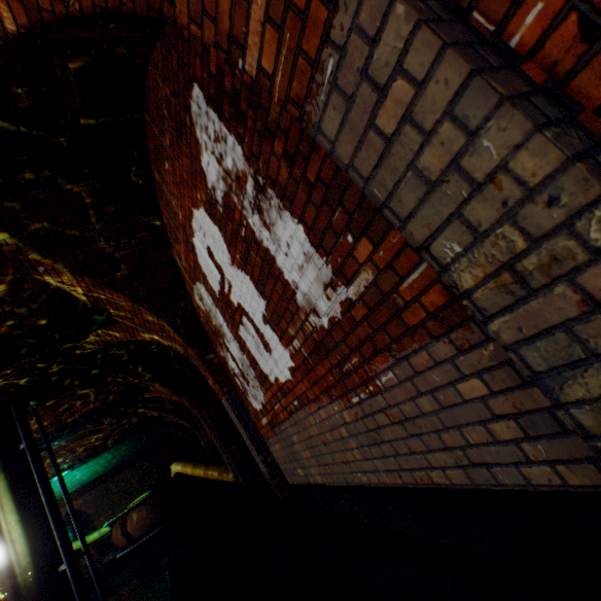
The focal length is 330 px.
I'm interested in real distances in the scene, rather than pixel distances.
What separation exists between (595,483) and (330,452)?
6.90 ft

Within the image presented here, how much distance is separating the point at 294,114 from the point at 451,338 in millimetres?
1041

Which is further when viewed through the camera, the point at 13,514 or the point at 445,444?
the point at 13,514

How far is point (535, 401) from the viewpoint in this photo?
111cm

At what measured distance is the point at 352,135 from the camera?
1.03 m

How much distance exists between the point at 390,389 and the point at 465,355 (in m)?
0.59

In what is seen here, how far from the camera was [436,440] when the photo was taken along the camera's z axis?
64.5 inches

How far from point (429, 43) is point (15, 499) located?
8258 millimetres

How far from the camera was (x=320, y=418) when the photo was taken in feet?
9.14

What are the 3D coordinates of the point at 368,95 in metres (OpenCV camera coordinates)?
(0.20, -0.59, 0.92)

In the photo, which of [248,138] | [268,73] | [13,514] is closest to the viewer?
[268,73]

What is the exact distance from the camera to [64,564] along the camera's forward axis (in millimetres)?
5592

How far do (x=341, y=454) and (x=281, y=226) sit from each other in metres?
1.91

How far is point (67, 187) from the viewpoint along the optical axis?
11.9 feet

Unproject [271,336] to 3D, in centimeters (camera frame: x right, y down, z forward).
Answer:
(-26, 31, 296)

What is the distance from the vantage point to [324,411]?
104 inches

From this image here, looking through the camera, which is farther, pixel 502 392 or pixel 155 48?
pixel 155 48

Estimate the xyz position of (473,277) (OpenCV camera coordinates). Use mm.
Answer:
(481, -65, 901)

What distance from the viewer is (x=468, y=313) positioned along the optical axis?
3.89ft

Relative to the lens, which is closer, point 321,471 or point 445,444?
point 445,444

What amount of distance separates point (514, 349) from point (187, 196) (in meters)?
3.19

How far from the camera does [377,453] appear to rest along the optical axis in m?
2.21

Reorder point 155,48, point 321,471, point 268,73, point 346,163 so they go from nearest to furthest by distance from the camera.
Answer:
point 346,163, point 268,73, point 155,48, point 321,471
